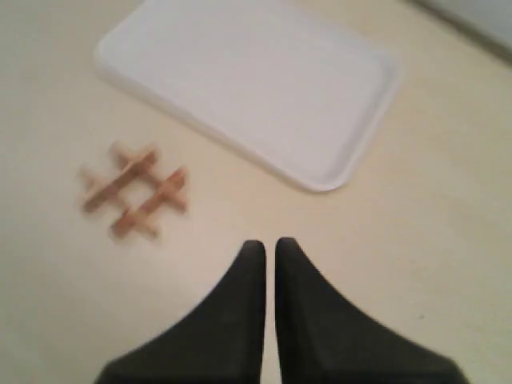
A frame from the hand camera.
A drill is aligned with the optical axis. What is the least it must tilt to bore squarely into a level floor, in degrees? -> 26
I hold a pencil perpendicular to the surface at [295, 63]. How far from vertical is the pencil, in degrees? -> 2
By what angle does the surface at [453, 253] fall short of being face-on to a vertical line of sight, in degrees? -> 0
